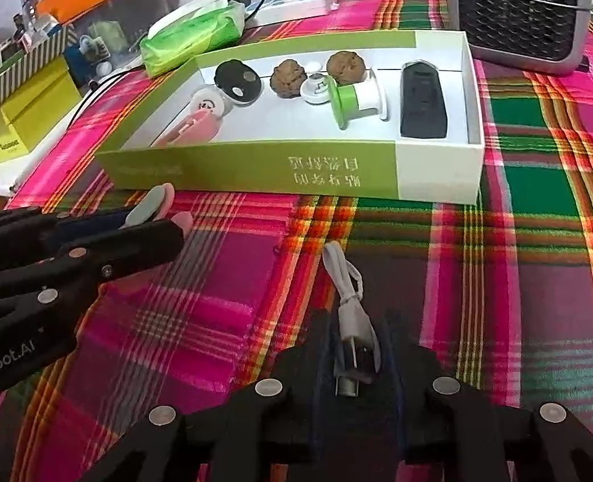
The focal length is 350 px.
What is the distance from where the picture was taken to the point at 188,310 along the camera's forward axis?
0.156m

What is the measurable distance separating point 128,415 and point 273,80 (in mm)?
229

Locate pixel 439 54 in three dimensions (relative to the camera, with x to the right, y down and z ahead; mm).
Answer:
(102, -140, 218)

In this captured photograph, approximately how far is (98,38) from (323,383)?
27.36 inches

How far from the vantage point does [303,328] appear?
0.136m

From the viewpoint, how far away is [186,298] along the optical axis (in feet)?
0.527

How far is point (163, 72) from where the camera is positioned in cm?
38.7

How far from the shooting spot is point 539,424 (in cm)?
5.4

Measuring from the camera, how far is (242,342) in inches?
5.47

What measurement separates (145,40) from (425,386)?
0.492 metres

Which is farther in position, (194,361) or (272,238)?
(272,238)

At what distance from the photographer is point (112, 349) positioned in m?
0.153

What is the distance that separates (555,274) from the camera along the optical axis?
0.115 meters

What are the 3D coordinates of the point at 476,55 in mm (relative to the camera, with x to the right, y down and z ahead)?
(142, -153, 228)

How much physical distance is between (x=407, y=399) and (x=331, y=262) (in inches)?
2.97

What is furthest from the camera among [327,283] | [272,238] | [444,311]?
[272,238]

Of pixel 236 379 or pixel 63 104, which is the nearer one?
pixel 236 379
